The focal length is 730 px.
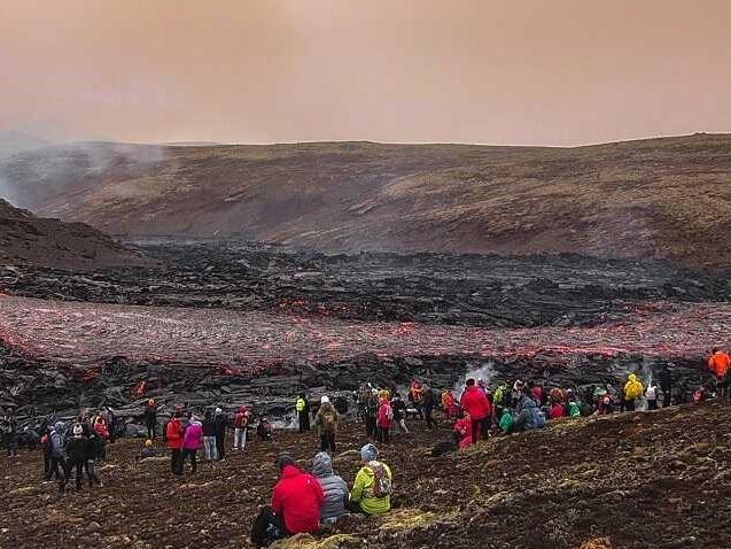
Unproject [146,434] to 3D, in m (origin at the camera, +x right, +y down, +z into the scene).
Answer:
(-8.84, 6.47, 28.55)

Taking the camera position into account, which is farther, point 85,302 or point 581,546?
point 85,302

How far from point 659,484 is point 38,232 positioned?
70.4 metres

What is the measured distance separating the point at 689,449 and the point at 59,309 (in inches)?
1650

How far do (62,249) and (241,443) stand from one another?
5199cm

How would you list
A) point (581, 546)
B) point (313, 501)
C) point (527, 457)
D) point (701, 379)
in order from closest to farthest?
point (581, 546)
point (313, 501)
point (527, 457)
point (701, 379)

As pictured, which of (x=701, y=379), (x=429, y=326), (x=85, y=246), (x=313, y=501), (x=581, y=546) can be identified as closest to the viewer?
(x=581, y=546)

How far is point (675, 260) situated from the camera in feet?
259

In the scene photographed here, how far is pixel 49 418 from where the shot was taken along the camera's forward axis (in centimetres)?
3064

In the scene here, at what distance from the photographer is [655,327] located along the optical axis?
4899cm

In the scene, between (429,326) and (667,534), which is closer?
(667,534)

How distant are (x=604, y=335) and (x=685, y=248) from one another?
129ft

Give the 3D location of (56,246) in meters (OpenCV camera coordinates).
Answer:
(-30.47, -2.74, 68.64)

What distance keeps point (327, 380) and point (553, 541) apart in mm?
26660

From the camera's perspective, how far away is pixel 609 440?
16.5 meters

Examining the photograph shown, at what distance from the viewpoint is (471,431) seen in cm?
1999

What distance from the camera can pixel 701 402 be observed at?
20.4 meters

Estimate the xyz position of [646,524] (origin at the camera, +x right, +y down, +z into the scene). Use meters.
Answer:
(3.70, 3.36, 10.56)

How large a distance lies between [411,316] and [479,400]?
31.8 metres

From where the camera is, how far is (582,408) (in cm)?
2681

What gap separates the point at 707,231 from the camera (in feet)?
276

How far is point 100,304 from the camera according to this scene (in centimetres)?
4977

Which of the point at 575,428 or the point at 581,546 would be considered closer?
the point at 581,546
